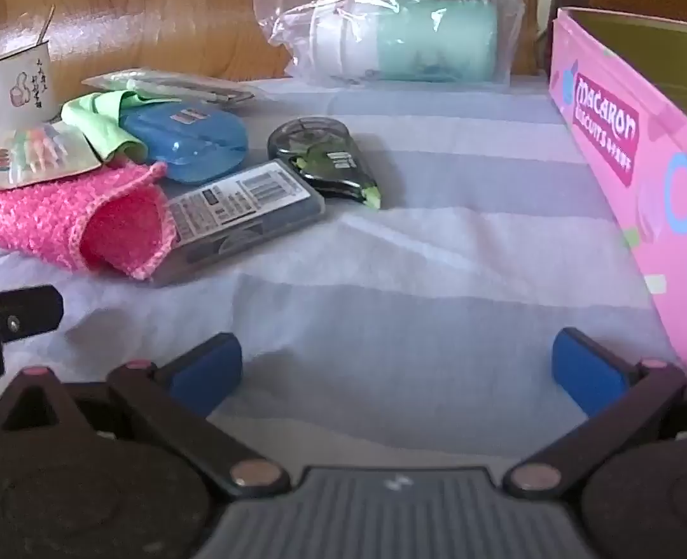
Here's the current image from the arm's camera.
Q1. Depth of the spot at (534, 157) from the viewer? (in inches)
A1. Maybe 10.2 inches.

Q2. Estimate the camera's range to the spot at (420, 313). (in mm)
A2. Maybe 175 millimetres.

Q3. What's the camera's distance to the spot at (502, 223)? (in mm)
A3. The camera is 213 millimetres from the spot at (502, 223).

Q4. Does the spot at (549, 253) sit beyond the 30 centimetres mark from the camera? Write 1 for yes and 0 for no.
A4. 0

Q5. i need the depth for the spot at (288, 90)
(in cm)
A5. It's roughly 38.4 centimetres from the lens.

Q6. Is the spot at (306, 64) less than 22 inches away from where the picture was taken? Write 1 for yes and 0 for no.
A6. 1

